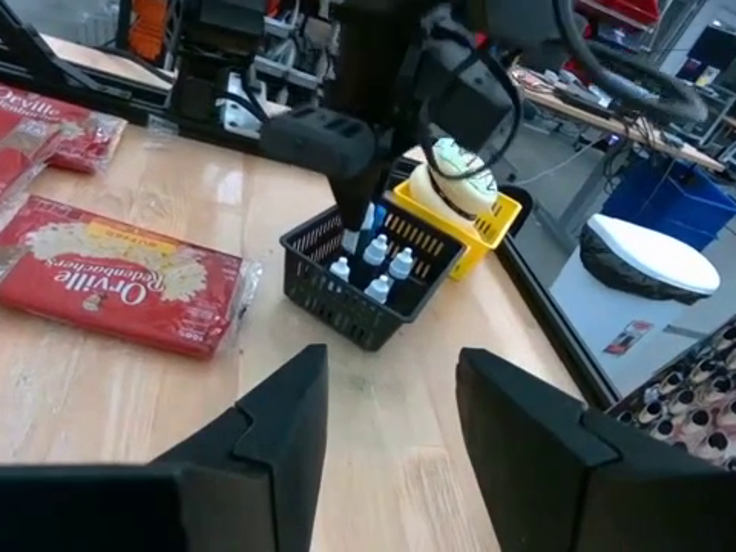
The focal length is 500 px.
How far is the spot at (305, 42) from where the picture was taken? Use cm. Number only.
200.6

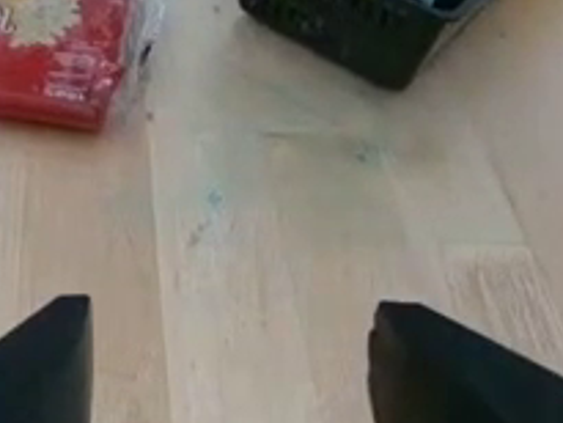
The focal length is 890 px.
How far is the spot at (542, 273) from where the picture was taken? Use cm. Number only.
34.0

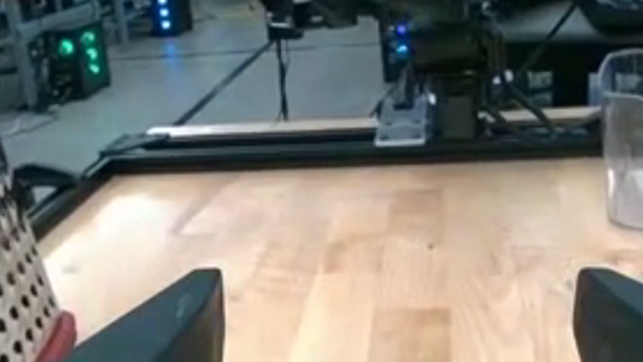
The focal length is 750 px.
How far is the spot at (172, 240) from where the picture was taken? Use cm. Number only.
62.3

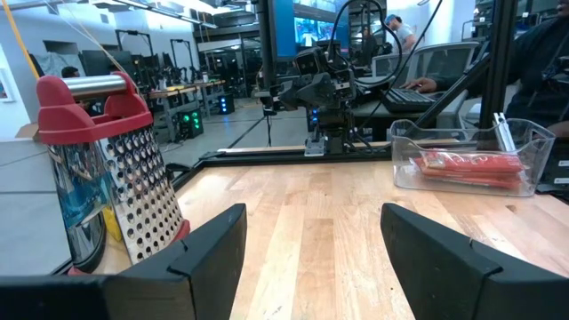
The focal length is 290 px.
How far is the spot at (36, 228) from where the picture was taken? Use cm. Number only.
237.5

